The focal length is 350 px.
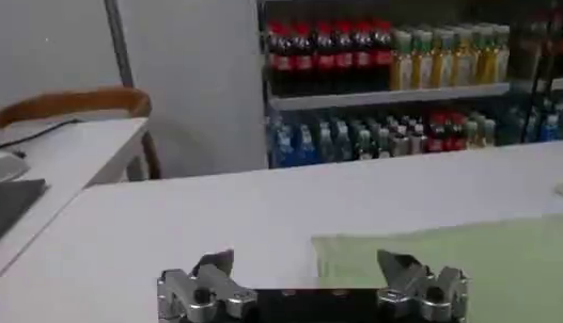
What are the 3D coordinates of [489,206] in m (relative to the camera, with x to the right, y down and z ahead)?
(0.249, 0.054, 0.415)

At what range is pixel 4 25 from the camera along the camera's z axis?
1.607m

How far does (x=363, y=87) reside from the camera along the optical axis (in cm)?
126.9

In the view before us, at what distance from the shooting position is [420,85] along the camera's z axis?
4.195ft

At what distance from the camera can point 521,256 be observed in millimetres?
330

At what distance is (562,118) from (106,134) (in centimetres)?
163.3

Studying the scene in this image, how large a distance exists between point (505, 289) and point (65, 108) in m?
1.575

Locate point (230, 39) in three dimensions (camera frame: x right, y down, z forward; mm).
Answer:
(-242, -575, 1684)

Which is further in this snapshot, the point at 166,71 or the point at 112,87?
the point at 166,71

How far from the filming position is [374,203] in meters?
0.438

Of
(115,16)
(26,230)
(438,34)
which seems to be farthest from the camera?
(115,16)

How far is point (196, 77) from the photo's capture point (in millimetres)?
1745

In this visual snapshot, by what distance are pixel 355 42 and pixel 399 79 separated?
211 millimetres

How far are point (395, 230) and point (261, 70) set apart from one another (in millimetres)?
834

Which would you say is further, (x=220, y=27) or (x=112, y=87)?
(x=220, y=27)

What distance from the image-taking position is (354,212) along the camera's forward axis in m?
0.420

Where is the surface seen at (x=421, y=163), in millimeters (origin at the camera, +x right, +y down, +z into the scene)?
(214, 3, 535)

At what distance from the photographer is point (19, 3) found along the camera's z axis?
1580mm

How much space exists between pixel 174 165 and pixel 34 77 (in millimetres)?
769

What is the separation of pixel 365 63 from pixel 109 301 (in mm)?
1122

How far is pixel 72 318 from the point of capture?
0.965 feet

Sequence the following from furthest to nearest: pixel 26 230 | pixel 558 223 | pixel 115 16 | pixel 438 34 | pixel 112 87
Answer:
pixel 115 16
pixel 112 87
pixel 438 34
pixel 26 230
pixel 558 223

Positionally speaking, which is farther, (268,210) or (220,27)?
(220,27)
